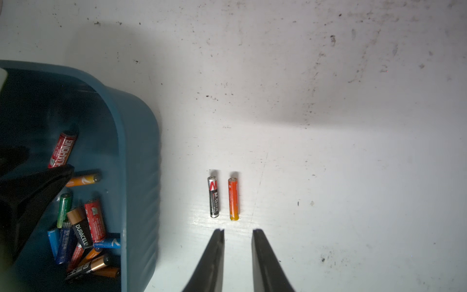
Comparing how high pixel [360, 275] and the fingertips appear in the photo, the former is lower.
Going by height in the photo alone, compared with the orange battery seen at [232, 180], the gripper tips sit lower.
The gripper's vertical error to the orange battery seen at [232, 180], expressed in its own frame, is 21 millimetres down.
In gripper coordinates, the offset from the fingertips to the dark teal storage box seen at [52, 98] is 210 millimetres left, 49 millimetres up and 127 millimetres forward.
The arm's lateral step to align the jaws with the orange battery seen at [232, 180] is 2 millimetres left.
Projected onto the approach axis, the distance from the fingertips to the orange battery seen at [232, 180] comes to 77 millimetres.
